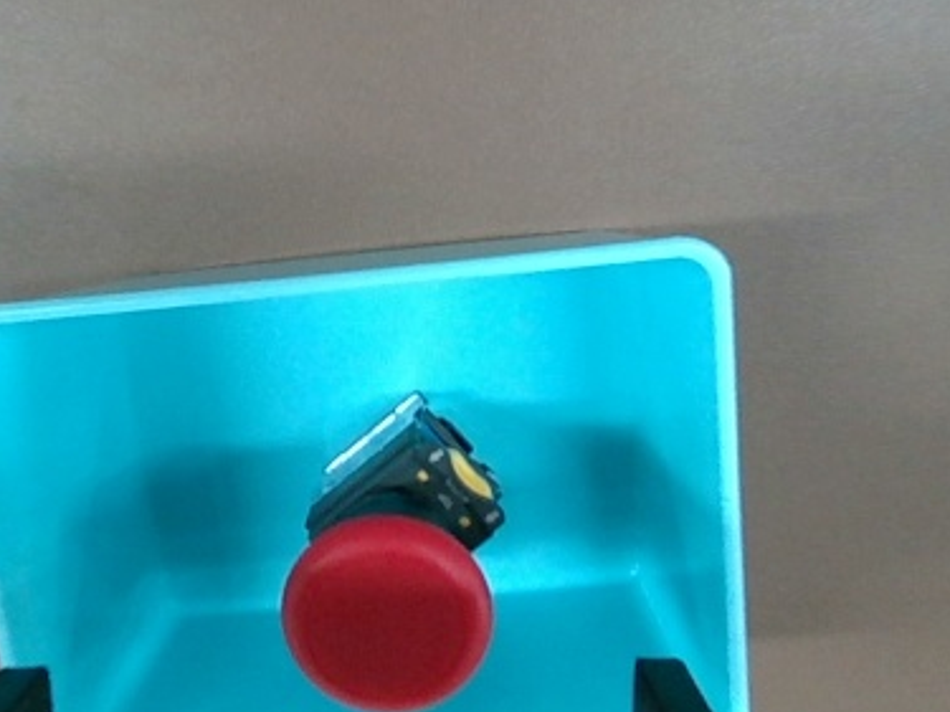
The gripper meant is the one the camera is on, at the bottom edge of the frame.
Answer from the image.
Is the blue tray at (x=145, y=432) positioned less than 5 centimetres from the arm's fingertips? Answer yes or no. no
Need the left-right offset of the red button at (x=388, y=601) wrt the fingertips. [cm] Maybe 0.6 centimetres right.
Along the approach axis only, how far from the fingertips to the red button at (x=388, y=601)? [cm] It's 1.0 centimetres.
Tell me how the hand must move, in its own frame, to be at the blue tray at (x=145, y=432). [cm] It's 5.7 centimetres left, 2.5 centimetres up and 8.8 centimetres forward in the gripper's frame.
